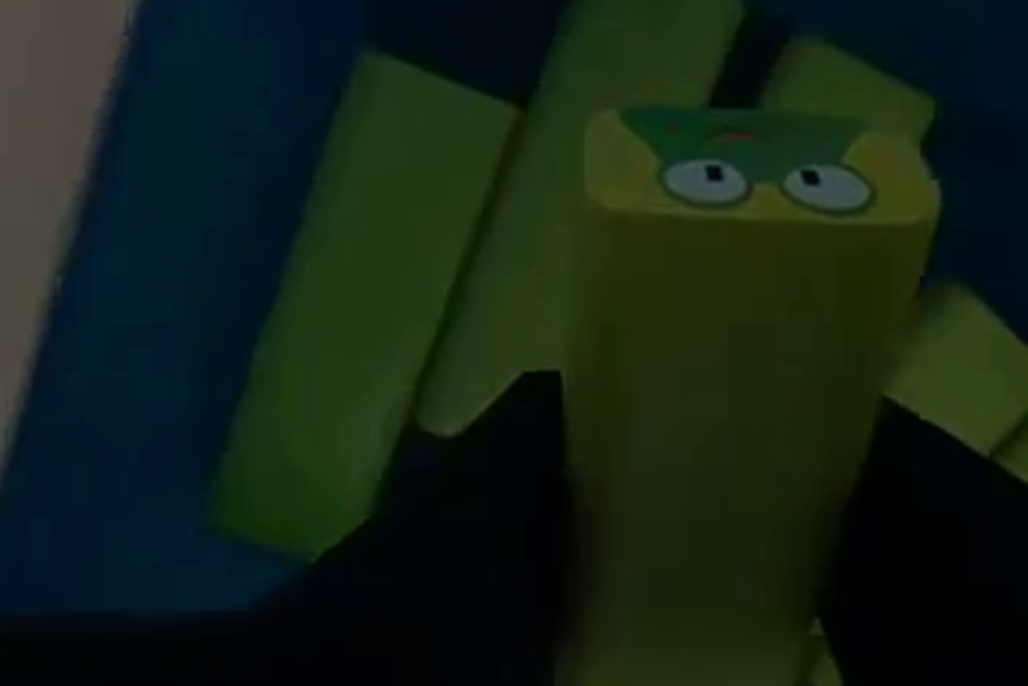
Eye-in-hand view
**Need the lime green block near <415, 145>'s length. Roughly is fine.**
~8 cm

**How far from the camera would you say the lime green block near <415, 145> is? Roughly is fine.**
~15 cm

